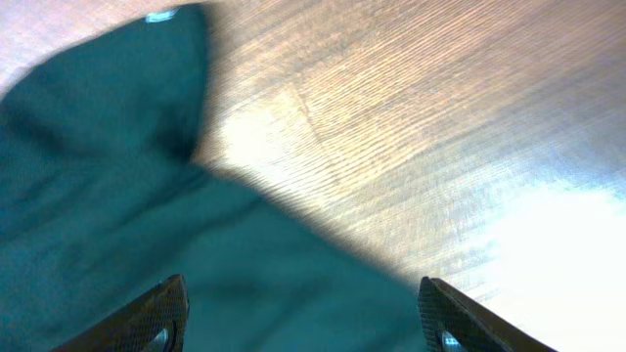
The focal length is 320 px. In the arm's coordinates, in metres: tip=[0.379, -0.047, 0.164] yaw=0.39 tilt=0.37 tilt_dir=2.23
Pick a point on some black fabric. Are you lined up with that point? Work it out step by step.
Black fabric: pixel (120, 218)
Where the gripper would land: (332, 202)
Offset right in the picture ≈ -0.191 m
Offset up in the picture ≈ -0.019 m
Picture right, in the arm's axes = (cos(yaw), sin(yaw)) = (cos(0.39), sin(0.39)) = (0.925, 0.380)
Picture up, in the arm's axes = (-sin(yaw), cos(yaw)) = (-0.380, 0.925)
Move = offset right × picture right + offset up × picture up = -0.191 × (0.925, 0.380) + (-0.019) × (-0.380, 0.925) = (-0.169, -0.090) m
New position = tip + move = (0.379, -0.047) + (-0.169, -0.090) = (0.210, -0.137) m
Length of the move = √((-0.169)² + (-0.090)²) = 0.191 m
Lined up (within 0.02 m)? 0.191 ≥ 0.02, so no
